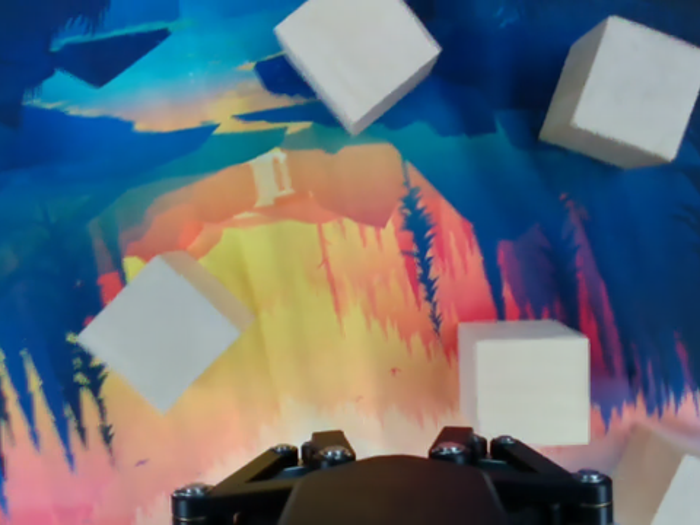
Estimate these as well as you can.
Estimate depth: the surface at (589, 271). 15.8 inches from the camera.
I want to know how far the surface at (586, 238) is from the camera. Around 15.8 inches.
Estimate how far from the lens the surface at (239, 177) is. About 15.7 inches from the camera.
